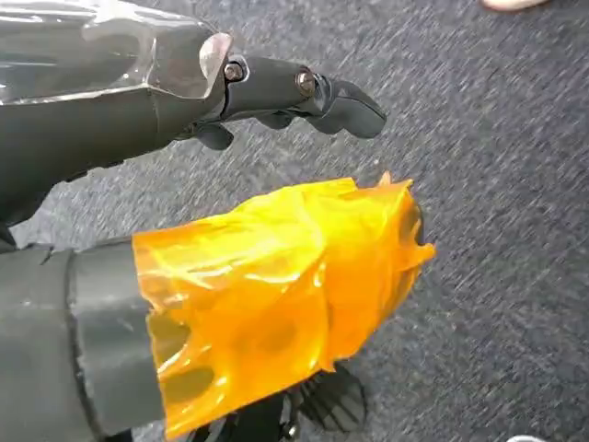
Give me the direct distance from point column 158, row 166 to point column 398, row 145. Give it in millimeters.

~528 mm

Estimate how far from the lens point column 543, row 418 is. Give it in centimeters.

~53.1 cm

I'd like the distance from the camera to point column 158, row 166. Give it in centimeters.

~88.4 cm

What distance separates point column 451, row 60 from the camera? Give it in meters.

~0.662 m

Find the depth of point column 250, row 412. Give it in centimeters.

~40.3 cm

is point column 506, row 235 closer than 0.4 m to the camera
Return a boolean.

False

